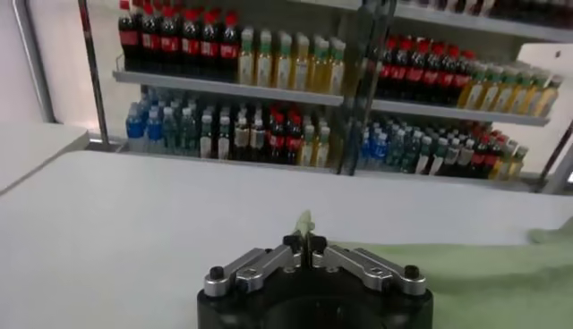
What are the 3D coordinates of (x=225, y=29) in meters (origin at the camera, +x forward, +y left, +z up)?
(1.097, 0.229, 0.523)

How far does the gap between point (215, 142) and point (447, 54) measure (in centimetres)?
104.1

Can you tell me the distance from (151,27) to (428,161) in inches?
51.38

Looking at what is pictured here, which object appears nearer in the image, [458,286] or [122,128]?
[458,286]

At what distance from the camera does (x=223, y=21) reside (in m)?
1.116

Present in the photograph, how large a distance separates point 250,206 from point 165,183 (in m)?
0.115

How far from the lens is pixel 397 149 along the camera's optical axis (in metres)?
1.354

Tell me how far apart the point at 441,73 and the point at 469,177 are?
54.7 centimetres

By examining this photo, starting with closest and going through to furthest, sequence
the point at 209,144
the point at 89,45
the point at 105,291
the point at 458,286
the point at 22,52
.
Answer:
the point at 105,291 → the point at 458,286 → the point at 89,45 → the point at 209,144 → the point at 22,52

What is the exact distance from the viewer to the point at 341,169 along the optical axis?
1.275 meters

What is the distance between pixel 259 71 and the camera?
1.159 m

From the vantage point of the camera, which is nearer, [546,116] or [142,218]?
[142,218]

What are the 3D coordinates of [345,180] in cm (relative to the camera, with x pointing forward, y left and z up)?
(44.5, -8.8, -1.6)

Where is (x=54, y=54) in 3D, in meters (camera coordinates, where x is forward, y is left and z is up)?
(1.695, 1.348, 0.663)

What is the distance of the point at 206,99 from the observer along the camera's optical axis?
4.582 feet

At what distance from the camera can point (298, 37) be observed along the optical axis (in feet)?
3.810

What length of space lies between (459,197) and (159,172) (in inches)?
17.23

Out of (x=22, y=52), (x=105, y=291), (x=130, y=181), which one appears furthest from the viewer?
(x=22, y=52)

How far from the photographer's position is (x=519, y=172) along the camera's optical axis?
1456 millimetres

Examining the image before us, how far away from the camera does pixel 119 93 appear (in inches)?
55.65

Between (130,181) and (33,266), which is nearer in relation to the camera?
(33,266)

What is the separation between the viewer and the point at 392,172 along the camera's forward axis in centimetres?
138.0

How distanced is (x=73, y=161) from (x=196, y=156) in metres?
0.907
